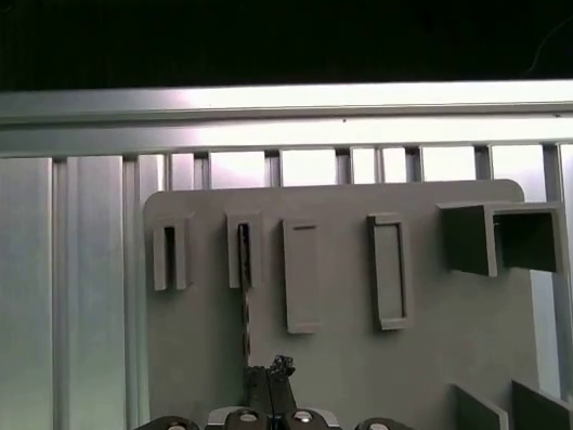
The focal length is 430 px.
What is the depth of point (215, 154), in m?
0.238
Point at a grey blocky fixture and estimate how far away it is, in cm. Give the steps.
Position in the image: (469, 338)
Opposite edges: (147, 322), (532, 309)
Size in the image = √((532 − 147)² + (322 − 309)²) = 385 px
Physical size ≈ 20.9 cm
Distance = focal length × physical size / size in the image = 430 × 20.9 / 385 = 23.3 cm
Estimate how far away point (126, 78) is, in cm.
102.7
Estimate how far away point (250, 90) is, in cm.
24.0
